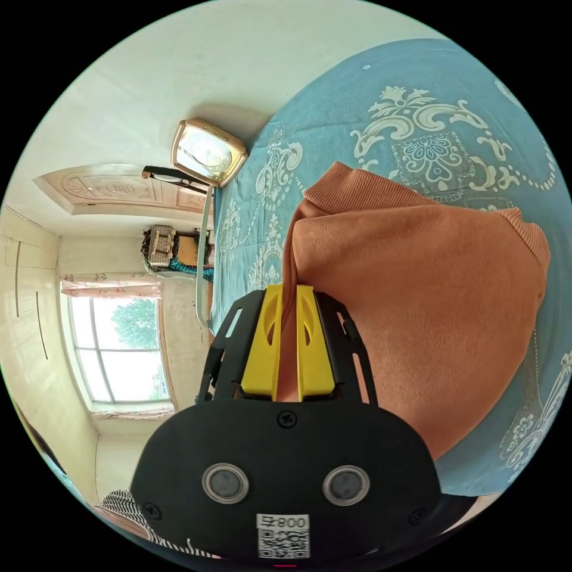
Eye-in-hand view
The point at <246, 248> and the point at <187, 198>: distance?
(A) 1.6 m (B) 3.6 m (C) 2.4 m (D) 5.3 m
A
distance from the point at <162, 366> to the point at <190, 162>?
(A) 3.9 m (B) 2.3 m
A
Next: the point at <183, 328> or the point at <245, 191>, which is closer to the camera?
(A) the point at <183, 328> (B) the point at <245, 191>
B
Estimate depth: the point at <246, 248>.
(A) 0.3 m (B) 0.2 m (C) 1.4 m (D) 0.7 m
D
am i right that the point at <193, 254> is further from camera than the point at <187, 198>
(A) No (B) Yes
B
